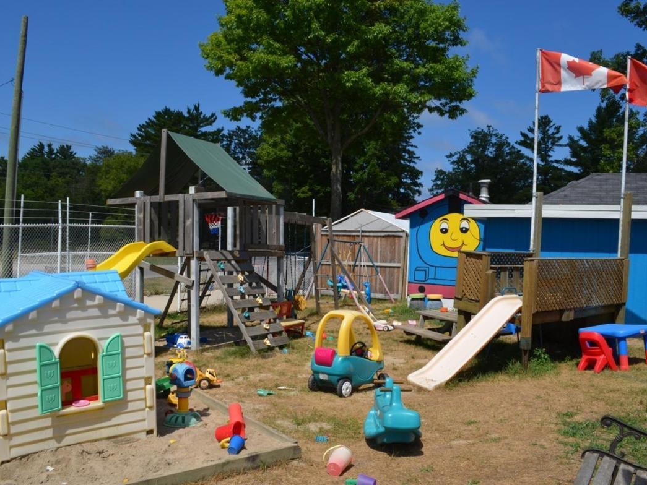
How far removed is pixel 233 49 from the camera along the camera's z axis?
88.7 ft

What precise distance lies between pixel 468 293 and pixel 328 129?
19277 millimetres

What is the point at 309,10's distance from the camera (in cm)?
2463

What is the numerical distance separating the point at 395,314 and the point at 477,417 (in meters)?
8.60

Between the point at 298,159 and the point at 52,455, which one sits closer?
the point at 52,455

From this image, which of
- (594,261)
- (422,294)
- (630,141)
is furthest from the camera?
(630,141)

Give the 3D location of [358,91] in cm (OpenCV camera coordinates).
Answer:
(158, -678, 2608)

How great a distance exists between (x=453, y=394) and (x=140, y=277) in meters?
6.66

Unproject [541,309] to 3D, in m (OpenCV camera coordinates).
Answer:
(3.41, 1.04, 9.05)

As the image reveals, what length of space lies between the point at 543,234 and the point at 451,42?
17.2 meters

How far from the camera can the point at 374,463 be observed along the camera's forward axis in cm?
548

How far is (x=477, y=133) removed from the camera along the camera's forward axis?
179 ft

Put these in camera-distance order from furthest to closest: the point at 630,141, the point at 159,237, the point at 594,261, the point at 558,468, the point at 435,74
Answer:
the point at 630,141 > the point at 435,74 > the point at 159,237 > the point at 594,261 > the point at 558,468

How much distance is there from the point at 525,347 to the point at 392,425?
164 inches

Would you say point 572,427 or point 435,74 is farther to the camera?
point 435,74

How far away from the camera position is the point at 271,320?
11.5 m

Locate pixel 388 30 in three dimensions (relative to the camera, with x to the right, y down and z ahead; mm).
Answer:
(2826, -9211, 25257)

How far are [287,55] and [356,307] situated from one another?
47.6 feet

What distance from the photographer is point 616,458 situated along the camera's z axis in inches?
153

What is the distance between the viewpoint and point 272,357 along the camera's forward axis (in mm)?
10084

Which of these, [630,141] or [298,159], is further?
[298,159]

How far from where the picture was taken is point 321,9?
24.6 metres

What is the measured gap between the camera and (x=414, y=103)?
2603cm
